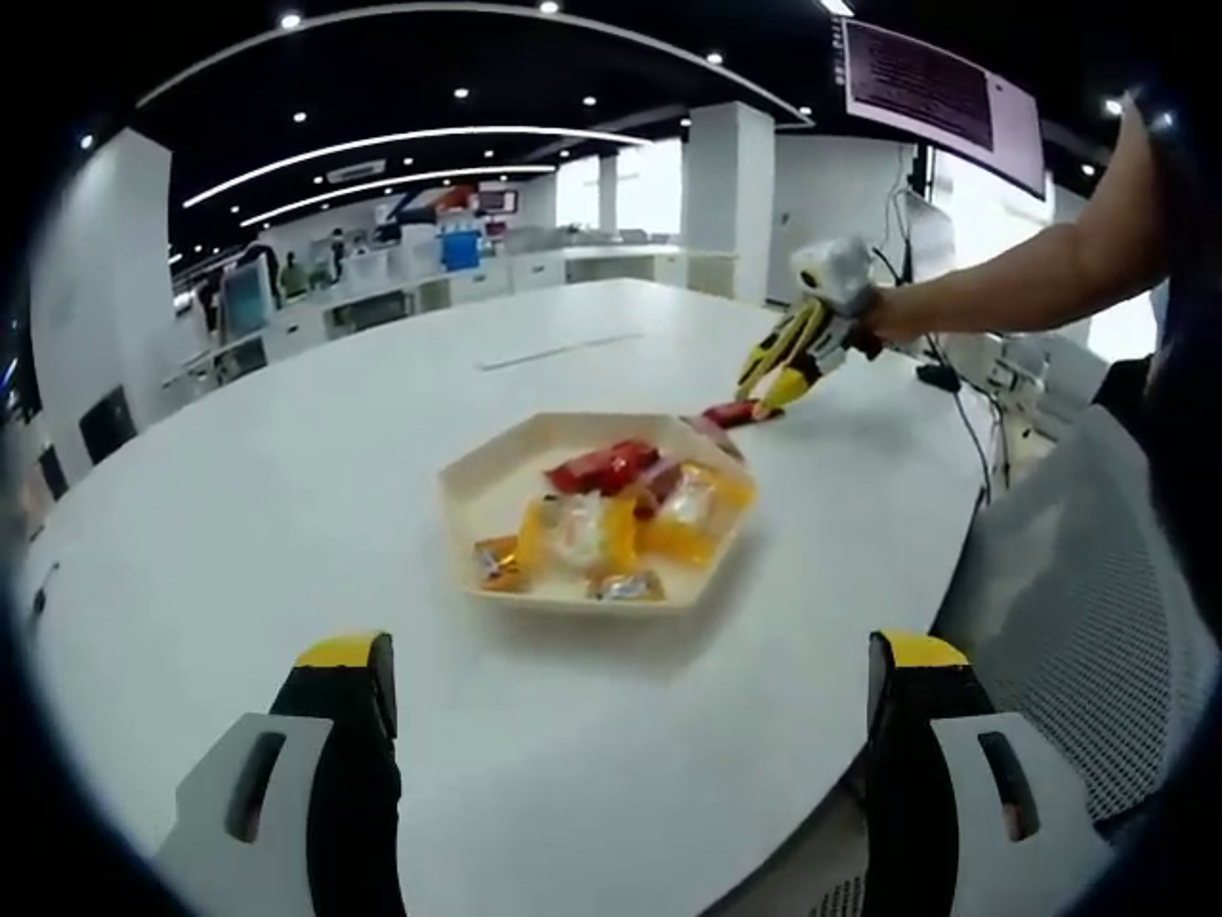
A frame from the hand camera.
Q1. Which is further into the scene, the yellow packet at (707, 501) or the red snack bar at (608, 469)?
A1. Looks like the red snack bar.

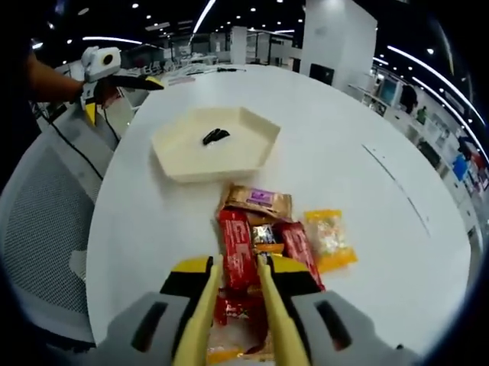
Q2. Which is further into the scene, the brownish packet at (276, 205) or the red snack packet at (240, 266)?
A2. Looks like the brownish packet.

